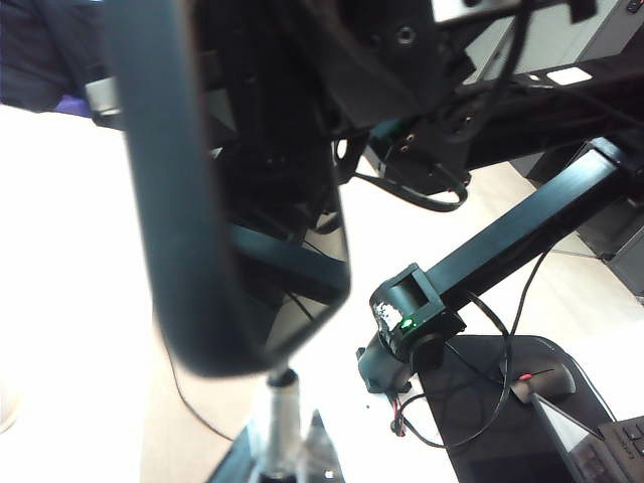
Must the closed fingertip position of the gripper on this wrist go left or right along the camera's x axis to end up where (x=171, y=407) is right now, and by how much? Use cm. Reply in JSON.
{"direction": "left", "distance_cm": 13.3}

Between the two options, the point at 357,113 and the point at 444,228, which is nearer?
the point at 357,113

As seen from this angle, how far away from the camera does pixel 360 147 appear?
18.8cm

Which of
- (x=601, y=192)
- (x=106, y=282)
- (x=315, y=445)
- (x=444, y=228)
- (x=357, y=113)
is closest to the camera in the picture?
(x=315, y=445)

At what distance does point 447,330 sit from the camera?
443 mm

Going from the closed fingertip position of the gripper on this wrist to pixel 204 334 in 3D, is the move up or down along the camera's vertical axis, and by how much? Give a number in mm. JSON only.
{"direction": "up", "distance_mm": 27}

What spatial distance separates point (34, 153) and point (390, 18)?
61.5 centimetres

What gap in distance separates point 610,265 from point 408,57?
12.137ft

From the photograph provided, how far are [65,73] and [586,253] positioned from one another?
11.251ft

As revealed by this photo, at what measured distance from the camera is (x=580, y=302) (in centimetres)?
265.8

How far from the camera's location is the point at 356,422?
0.477 m

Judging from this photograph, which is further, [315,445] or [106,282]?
[106,282]

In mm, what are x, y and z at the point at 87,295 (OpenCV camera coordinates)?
(-247, 53, 465)

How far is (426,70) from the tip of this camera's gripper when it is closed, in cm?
10.9

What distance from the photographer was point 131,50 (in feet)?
0.169

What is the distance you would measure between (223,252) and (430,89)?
11.3cm

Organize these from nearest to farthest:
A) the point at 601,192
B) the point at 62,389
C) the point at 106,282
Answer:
the point at 62,389, the point at 601,192, the point at 106,282

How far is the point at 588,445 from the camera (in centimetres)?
47.5

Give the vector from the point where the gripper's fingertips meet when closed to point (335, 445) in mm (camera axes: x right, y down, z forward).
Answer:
(14, 161, 355)

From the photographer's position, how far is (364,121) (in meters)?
0.148

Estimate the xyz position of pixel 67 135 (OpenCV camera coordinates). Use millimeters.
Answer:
(-372, -152, 650)

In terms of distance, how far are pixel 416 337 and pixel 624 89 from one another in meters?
0.266

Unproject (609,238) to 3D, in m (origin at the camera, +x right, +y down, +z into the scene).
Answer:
(1.994, -0.027, 3.288)

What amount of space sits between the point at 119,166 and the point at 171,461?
423 millimetres

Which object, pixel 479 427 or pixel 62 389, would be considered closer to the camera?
pixel 62 389

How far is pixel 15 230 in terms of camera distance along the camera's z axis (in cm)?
49.2

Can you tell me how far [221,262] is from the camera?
5.2 cm
